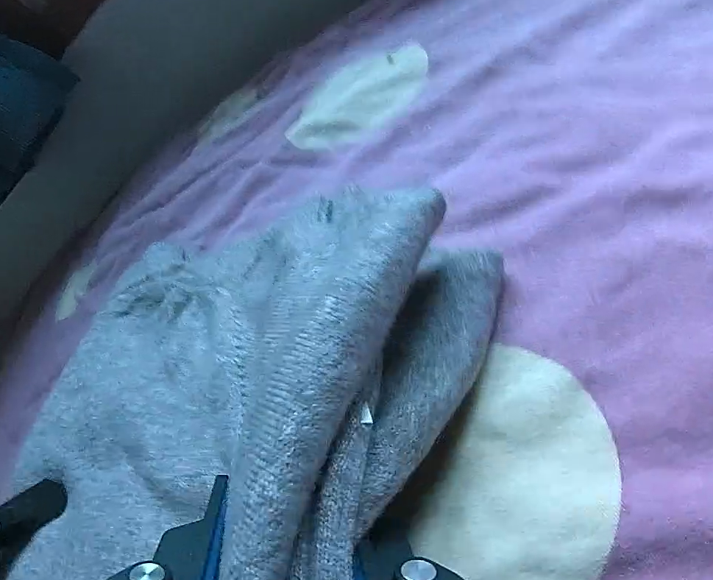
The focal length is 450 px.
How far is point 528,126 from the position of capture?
172 millimetres

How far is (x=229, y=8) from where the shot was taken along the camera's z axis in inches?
19.83

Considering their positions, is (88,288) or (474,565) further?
(88,288)

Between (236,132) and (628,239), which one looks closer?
(628,239)

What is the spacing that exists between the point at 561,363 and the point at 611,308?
0.070 feet

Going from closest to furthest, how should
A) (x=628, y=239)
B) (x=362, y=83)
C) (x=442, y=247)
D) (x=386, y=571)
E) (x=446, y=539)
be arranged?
1. (x=386, y=571)
2. (x=446, y=539)
3. (x=628, y=239)
4. (x=442, y=247)
5. (x=362, y=83)

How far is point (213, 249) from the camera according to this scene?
280 mm

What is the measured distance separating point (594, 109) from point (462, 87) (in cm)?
8.1

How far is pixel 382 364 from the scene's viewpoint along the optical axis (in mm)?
113

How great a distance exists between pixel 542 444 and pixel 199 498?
0.11 metres

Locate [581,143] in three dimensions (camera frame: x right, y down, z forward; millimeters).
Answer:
(85, -58, 150)

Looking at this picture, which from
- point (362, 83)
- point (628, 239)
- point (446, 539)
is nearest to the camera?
point (446, 539)

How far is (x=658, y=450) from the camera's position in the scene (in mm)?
82

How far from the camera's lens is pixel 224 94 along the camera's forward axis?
0.52m

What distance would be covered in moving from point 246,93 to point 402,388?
434mm

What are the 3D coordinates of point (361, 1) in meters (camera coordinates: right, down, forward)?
(0.020, -0.324, 0.436)

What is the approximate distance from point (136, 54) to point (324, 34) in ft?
1.01

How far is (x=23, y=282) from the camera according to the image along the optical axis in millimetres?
859

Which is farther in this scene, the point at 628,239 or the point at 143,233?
the point at 143,233

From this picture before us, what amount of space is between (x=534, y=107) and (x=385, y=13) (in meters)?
0.25

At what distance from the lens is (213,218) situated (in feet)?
1.03

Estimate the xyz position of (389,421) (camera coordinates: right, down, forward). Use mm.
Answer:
(8, 30, 101)

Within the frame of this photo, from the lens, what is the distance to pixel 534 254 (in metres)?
0.14
